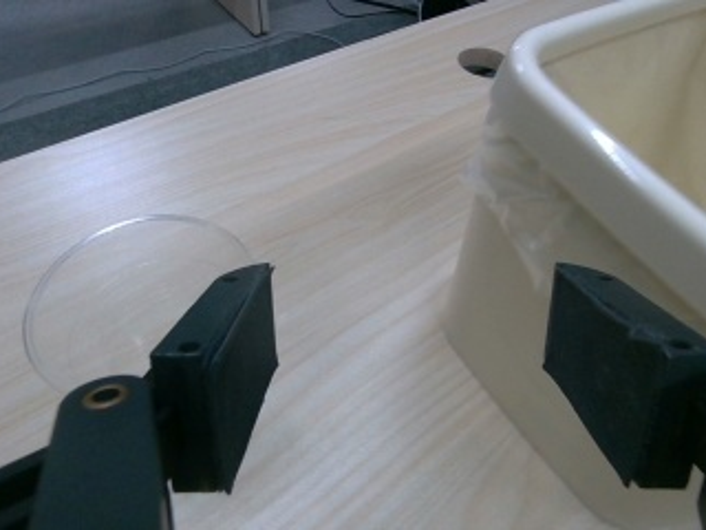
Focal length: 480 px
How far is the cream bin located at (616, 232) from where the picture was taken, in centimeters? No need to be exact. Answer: Approx. 12 centimeters.
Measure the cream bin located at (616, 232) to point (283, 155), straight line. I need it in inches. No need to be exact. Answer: Approx. 10 inches.
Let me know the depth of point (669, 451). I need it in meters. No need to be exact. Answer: Approx. 0.07 meters.
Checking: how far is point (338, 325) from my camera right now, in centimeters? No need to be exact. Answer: Approx. 26 centimeters.
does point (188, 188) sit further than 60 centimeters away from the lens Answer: No.
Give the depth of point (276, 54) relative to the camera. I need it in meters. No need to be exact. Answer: Approx. 1.61 meters.
